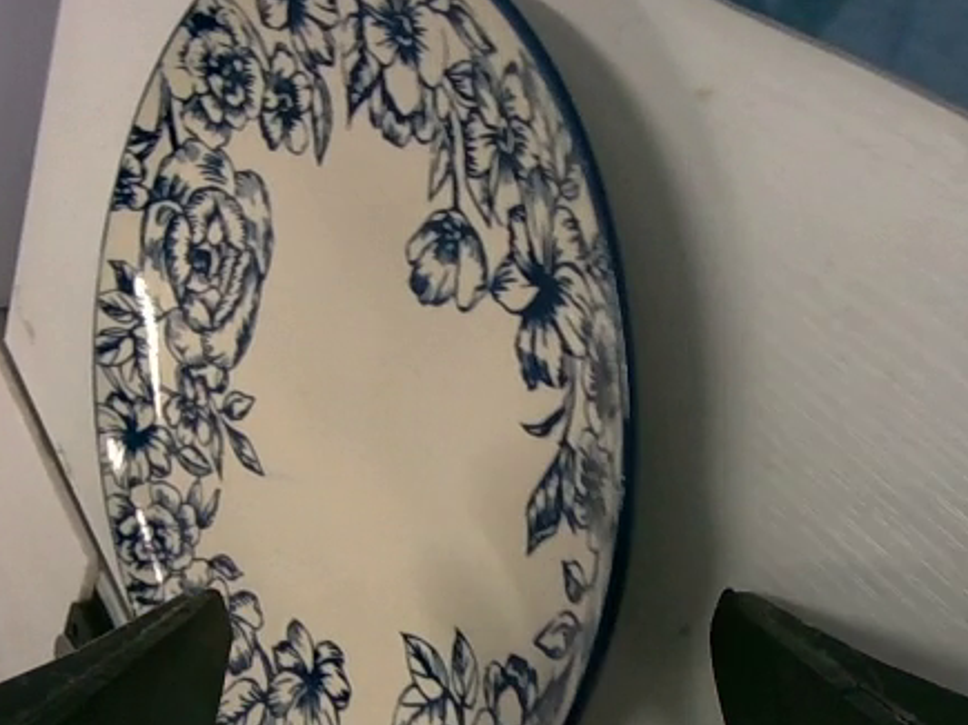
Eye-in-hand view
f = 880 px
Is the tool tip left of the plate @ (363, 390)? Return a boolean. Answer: False
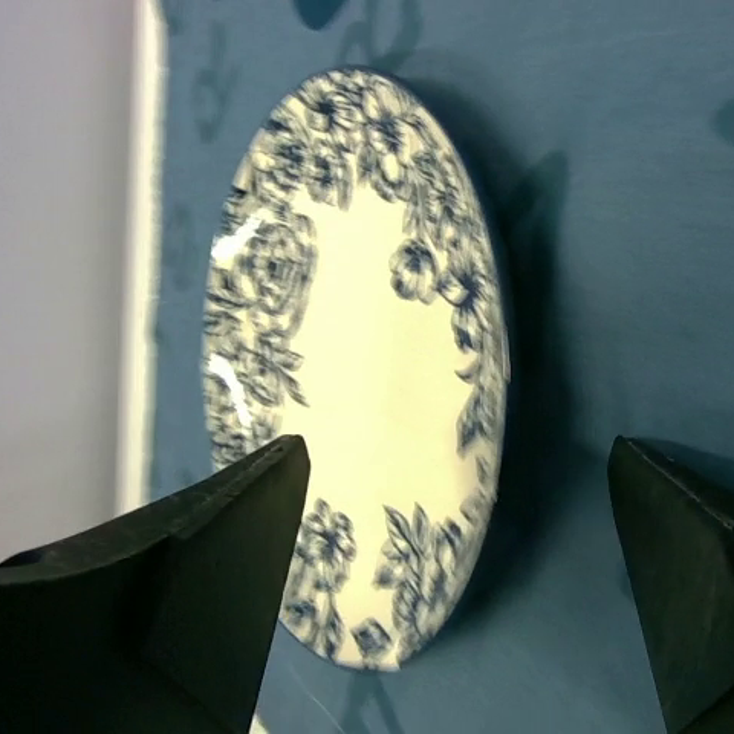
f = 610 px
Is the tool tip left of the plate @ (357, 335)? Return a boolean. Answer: False
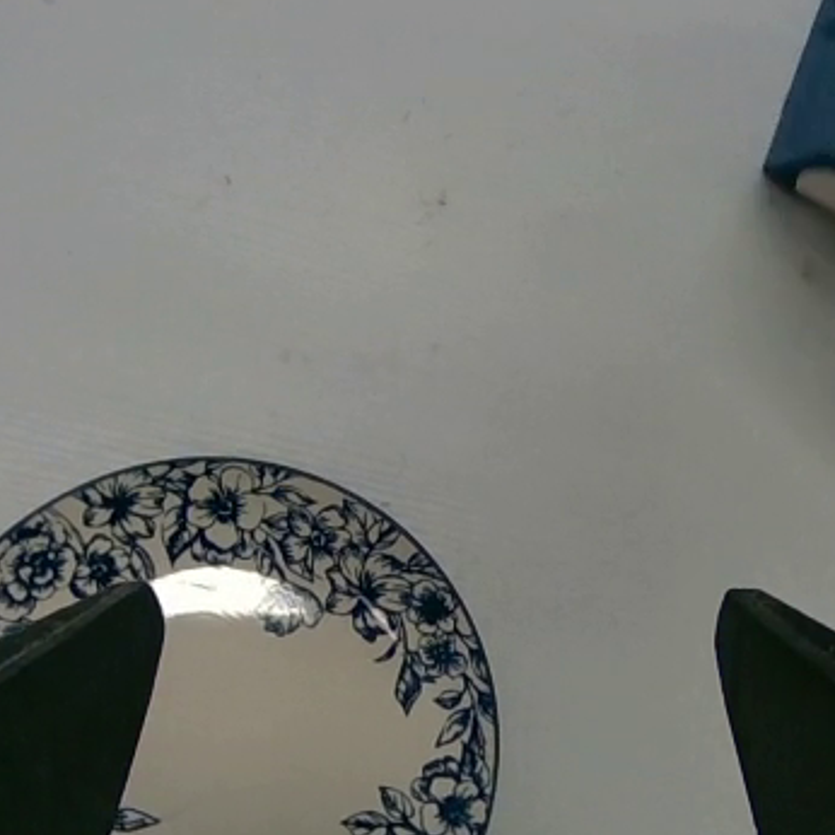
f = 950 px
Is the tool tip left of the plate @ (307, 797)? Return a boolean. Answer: False
